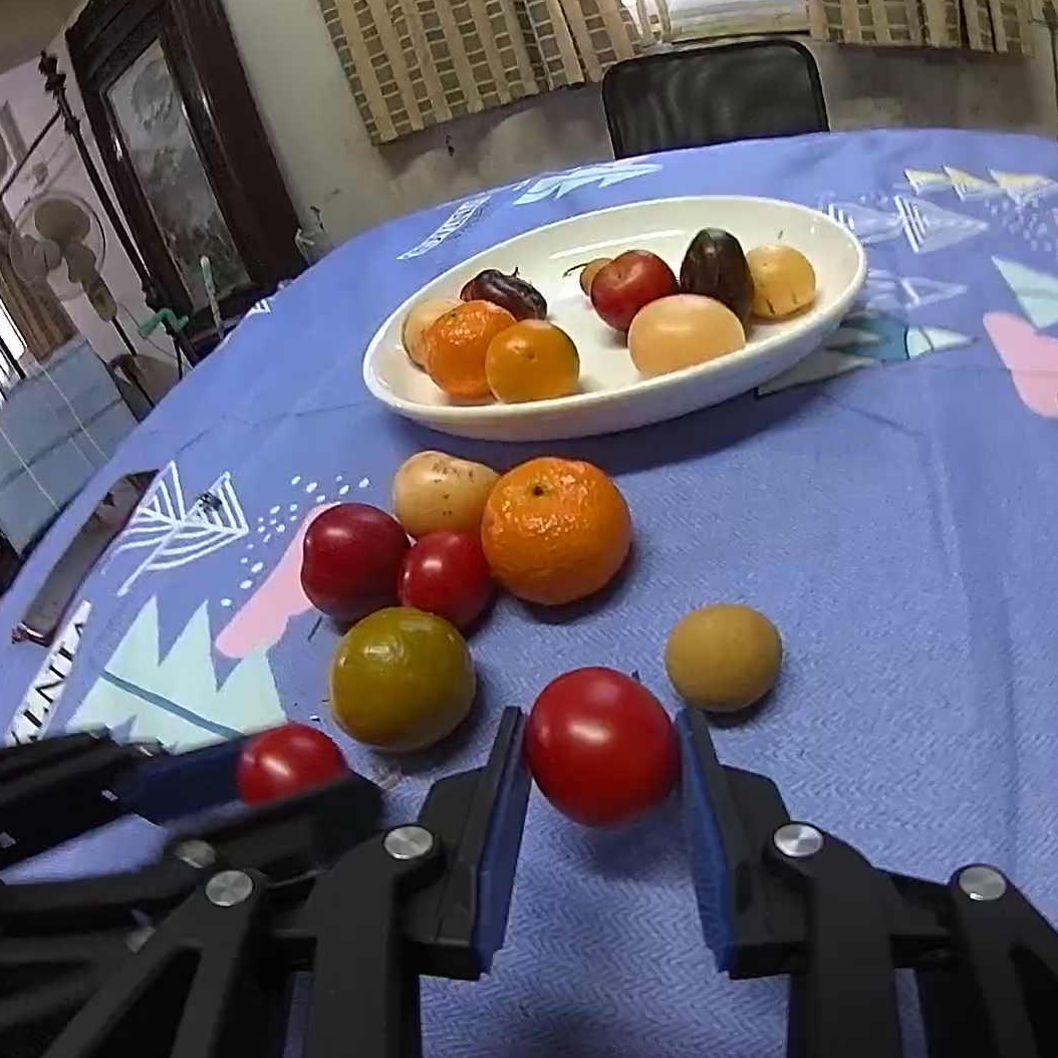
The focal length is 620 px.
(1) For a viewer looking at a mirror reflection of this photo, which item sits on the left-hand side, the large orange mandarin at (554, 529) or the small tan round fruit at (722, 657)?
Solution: The small tan round fruit.
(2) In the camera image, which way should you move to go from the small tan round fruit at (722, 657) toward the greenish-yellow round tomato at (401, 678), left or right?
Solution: Left.
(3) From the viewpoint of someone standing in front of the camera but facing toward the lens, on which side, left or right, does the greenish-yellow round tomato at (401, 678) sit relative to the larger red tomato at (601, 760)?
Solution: Right.
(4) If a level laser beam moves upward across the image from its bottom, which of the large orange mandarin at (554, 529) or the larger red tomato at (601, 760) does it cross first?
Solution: The larger red tomato.
